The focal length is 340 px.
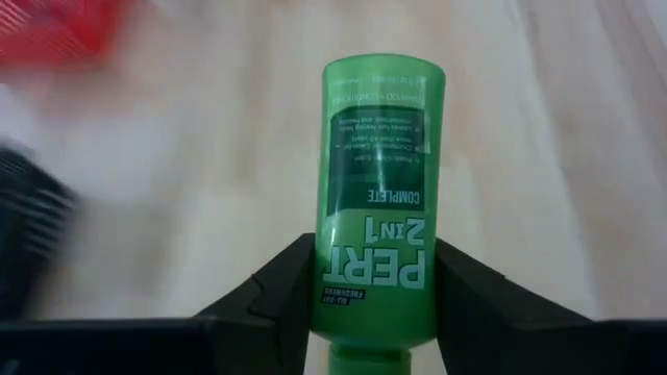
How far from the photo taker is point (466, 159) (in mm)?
183

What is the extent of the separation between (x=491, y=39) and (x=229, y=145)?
0.175 metres

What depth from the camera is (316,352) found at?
16.2 centimetres

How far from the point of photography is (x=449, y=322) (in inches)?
3.20

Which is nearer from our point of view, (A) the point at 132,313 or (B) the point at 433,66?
(B) the point at 433,66

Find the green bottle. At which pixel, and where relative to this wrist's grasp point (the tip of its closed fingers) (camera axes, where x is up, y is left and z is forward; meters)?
(377,208), offset (0.015, 0.000, -0.026)

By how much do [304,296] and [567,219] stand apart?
5.79 inches

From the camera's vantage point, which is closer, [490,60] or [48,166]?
[490,60]

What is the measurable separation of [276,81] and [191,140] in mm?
67

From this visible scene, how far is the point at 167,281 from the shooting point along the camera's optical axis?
18.5 cm

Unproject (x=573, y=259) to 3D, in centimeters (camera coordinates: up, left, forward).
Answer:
(-3.3, -11.2, 15.8)

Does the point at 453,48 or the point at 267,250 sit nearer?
the point at 267,250

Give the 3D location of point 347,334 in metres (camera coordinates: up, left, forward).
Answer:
(-0.035, -0.003, 0.081)

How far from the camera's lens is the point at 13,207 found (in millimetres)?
196

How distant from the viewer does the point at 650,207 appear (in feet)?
0.527

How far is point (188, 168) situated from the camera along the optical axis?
8.17 inches

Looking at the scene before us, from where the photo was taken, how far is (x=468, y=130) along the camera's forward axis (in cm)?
18.8

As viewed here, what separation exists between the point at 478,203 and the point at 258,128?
13.5cm
